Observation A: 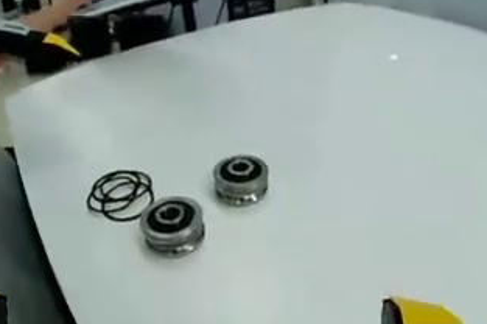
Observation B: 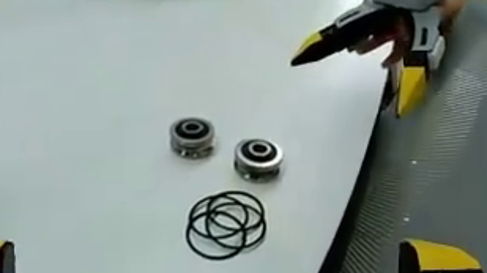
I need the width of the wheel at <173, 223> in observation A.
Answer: roughly 3.9 centimetres
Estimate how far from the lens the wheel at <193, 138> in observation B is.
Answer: roughly 29.8 centimetres
